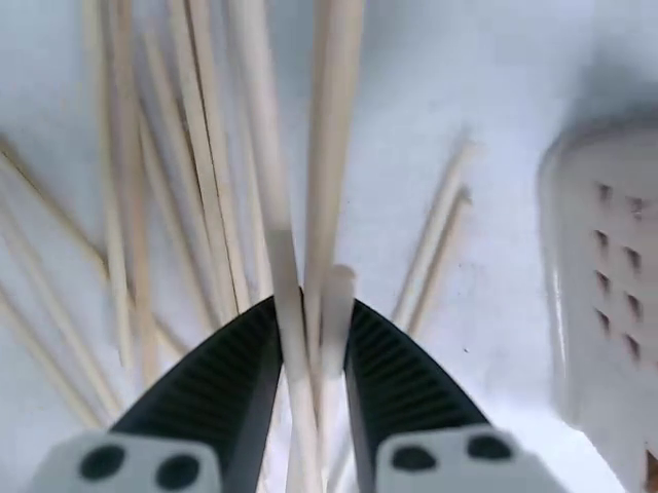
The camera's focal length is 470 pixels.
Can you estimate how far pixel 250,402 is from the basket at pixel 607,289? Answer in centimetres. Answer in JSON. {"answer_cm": 12.5}
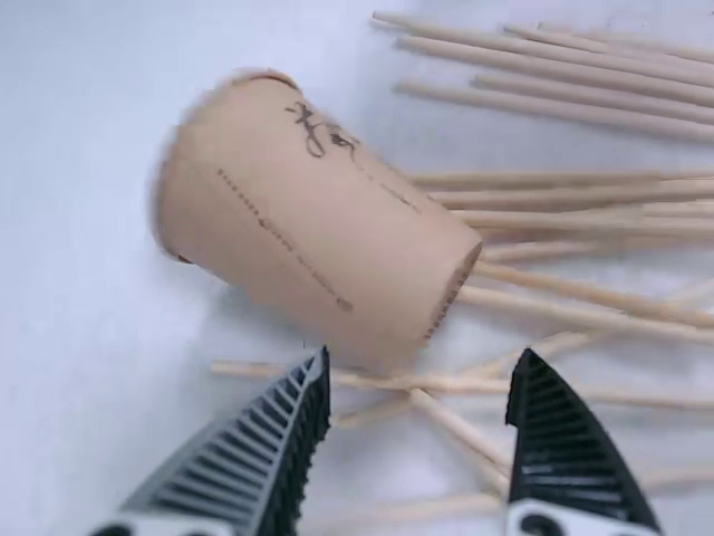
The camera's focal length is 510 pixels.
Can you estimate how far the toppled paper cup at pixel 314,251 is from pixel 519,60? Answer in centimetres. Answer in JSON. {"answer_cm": 12.5}
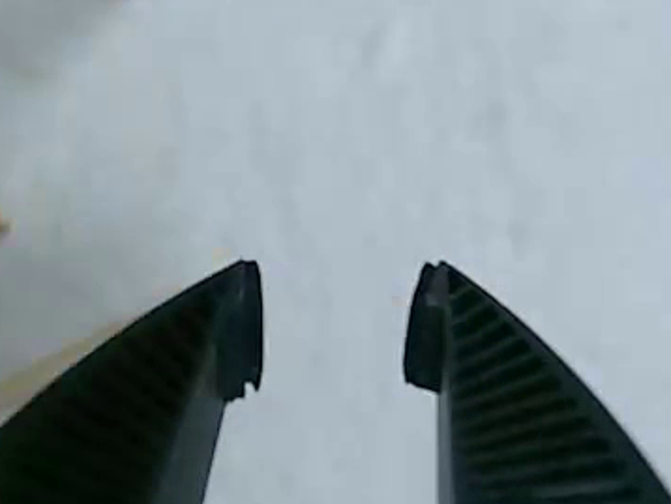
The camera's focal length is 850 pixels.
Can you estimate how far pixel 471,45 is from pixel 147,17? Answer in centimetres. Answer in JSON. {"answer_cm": 9.3}
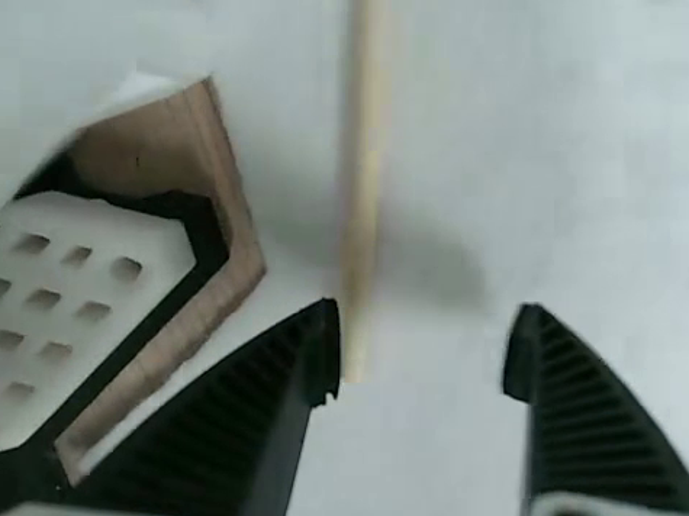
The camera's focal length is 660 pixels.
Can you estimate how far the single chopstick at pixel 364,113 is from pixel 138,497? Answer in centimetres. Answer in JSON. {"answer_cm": 8.7}
